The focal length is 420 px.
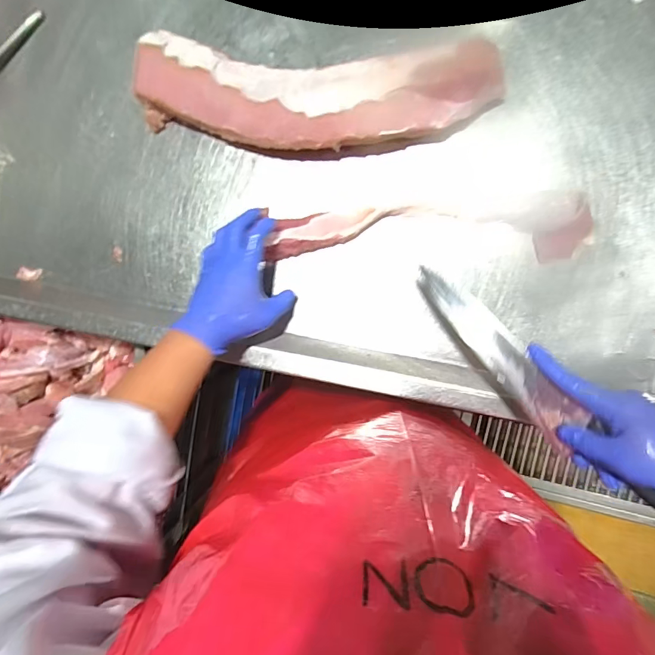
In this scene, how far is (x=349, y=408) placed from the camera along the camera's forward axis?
63.5cm

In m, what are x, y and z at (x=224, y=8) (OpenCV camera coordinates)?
(-0.135, -0.420, 0.549)

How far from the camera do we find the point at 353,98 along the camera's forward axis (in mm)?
472

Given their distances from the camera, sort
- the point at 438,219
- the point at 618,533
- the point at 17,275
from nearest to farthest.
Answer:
the point at 438,219
the point at 17,275
the point at 618,533

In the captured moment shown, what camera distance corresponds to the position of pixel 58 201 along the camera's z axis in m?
0.591

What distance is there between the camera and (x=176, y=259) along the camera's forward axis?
56.0cm

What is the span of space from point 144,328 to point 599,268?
56.7 cm

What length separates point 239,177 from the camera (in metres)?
0.549

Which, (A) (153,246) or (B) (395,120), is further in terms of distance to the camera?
(A) (153,246)

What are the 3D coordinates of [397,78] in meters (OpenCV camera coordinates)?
(0.078, -0.278, 0.466)

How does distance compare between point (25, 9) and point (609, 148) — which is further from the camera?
point (25, 9)

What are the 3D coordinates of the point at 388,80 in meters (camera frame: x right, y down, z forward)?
(0.069, -0.277, 0.468)

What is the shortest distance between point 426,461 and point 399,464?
2.8 cm

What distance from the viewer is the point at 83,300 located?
58.0cm

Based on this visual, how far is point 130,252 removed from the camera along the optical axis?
0.572 m

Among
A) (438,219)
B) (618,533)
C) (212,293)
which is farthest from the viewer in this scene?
(618,533)

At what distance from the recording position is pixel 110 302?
0.570 m

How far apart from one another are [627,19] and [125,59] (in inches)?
24.72

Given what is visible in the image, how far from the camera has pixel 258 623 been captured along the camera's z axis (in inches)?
7.75

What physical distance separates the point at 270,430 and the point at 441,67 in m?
0.501

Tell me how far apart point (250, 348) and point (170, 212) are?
0.216m

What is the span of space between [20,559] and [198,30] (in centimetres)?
61.9

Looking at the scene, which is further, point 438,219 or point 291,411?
point 291,411
